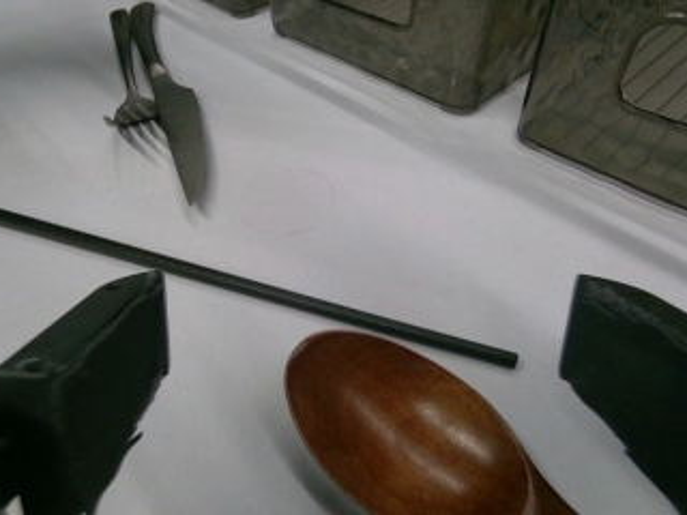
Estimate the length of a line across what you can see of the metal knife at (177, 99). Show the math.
True span ~ 2.0 cm
Edges: (158, 106), (194, 94)
Span in pixels = sqrt((194 - 158)**2 + (106 - 94)**2) = 38 px
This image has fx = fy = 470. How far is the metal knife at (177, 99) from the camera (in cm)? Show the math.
Distance from the camera = focal length * true span / span in pixels = 470 * 2.0 / 38 = 24.7 cm
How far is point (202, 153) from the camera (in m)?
0.207
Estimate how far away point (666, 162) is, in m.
0.162
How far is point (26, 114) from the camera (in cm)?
25.9
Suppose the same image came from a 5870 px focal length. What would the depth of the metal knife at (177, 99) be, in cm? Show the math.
Distance from the camera = focal length * true span / span in pixels = 5870 * 2.0 / 38 = 308.9 cm
